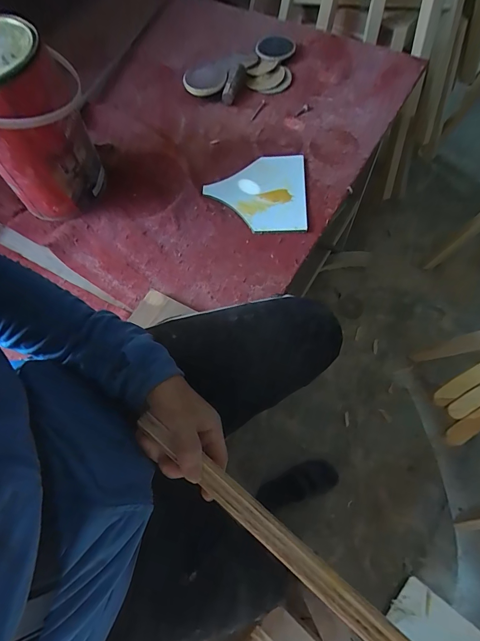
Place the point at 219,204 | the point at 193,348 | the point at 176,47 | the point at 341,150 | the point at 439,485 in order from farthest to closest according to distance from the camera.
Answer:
the point at 439,485 → the point at 176,47 → the point at 341,150 → the point at 219,204 → the point at 193,348

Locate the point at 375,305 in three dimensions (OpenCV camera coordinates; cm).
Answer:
(52.2, -4.9, 140.9)

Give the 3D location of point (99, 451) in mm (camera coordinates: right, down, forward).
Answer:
(-133, 125, 322)

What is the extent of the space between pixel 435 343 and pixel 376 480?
50.7cm

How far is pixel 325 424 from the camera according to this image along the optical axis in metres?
1.237

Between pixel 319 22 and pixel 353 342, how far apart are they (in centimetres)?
91.6

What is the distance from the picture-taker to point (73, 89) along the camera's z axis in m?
0.615

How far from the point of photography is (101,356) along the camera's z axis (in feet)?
1.233

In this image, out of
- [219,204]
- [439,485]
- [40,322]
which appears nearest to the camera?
[40,322]

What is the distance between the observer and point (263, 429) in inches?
48.09

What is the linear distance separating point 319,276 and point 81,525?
1287mm

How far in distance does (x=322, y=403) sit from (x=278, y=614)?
0.685 m

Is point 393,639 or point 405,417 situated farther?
point 405,417

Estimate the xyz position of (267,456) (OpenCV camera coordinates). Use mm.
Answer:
(92, 464, 1168)

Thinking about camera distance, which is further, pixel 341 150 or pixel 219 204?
pixel 341 150

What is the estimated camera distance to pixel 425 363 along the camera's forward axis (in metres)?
1.263

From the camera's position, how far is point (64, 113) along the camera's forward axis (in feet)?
1.902

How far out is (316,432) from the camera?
48.17 inches

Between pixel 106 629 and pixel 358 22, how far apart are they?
1.488 meters

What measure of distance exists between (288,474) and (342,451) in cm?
20.6

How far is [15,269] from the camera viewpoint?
0.387 metres

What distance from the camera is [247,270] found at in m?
0.654

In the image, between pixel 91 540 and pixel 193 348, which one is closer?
pixel 91 540
